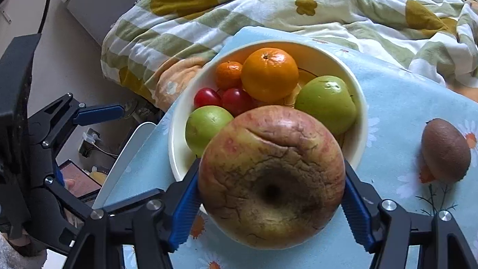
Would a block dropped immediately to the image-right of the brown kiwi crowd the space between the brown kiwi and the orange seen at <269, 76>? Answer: no
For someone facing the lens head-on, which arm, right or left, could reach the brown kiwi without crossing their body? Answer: left
